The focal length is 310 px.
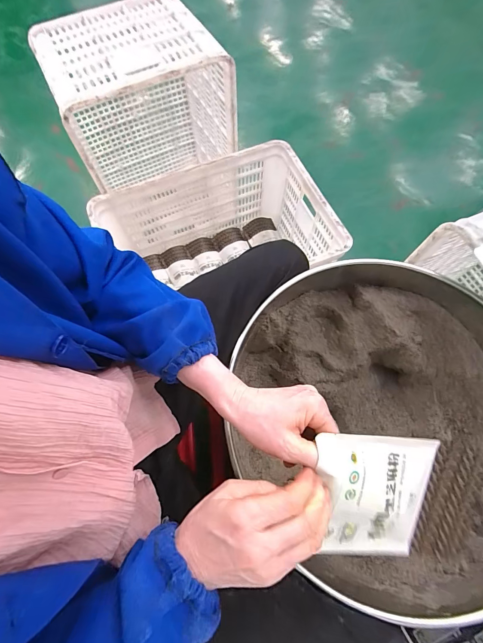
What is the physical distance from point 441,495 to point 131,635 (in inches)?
13.35

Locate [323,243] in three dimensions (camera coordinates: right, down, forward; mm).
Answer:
(246, -238, 935)

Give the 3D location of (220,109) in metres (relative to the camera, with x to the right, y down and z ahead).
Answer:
(-0.063, -0.630, 0.904)

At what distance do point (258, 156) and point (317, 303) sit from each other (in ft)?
1.882

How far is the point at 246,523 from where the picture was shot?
0.841ft

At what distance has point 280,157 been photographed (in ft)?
3.153

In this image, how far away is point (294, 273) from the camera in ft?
1.829

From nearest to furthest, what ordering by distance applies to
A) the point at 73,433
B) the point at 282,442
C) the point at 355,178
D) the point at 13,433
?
the point at 13,433
the point at 73,433
the point at 282,442
the point at 355,178

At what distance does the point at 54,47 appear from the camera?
0.745 metres

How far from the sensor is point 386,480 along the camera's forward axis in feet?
1.102

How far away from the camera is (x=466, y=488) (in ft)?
1.186

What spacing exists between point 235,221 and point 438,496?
40.83 inches

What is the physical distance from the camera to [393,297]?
620mm

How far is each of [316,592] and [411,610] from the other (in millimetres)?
130

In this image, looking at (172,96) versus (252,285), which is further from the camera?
(172,96)

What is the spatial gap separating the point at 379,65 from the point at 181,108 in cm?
136.4

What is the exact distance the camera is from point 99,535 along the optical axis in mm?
289

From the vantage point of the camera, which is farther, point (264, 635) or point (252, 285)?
point (252, 285)

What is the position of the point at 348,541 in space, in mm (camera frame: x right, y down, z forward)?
(113, 232, 338)

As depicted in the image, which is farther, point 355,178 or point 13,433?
point 355,178

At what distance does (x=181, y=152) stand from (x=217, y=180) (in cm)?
40.8

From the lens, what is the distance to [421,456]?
0.351 metres

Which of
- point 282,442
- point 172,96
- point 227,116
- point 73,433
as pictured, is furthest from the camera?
point 172,96
